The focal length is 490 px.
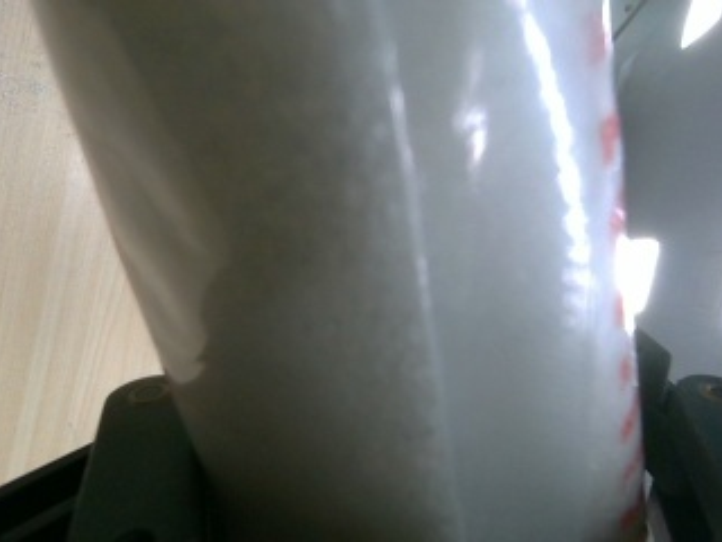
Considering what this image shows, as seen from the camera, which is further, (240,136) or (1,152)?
(1,152)

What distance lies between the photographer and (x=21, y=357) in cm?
21.4

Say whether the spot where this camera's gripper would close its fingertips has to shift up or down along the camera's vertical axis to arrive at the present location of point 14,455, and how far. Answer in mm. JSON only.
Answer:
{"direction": "down", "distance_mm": 79}

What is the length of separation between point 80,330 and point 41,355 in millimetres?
25

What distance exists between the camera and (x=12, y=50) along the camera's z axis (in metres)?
0.172

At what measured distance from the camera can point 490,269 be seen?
0.054m

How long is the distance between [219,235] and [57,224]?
0.663 ft

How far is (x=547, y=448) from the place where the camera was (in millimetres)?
61

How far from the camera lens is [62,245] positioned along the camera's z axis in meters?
0.220

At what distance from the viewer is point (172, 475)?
0.198 ft

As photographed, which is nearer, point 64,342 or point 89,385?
point 64,342

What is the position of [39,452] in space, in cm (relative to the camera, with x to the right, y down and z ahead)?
(-16.0, 9.1, 24.2)

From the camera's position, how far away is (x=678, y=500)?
66mm

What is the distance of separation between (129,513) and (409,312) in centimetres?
3.9

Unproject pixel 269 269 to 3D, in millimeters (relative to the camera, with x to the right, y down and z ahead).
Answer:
(-9, 0, 51)

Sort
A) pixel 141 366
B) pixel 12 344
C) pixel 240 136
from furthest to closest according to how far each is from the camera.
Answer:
pixel 141 366 → pixel 12 344 → pixel 240 136

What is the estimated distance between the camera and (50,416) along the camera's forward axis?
0.242 meters

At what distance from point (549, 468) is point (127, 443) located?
0.055 meters

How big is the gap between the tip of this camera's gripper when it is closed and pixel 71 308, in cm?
19.5

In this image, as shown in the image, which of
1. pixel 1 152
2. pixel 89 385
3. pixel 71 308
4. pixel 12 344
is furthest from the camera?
pixel 89 385

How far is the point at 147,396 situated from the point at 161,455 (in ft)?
0.048

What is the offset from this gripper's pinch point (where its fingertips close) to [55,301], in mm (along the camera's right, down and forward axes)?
(-149, 8, 112)

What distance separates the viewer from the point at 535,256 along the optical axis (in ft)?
0.179

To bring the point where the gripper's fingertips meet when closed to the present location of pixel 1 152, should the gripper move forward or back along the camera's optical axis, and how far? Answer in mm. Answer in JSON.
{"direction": "forward", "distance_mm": 65}

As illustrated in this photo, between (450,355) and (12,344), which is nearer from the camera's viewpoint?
(450,355)

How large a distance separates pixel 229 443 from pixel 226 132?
0.037 metres

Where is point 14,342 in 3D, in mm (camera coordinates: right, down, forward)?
(-148, 30, 207)
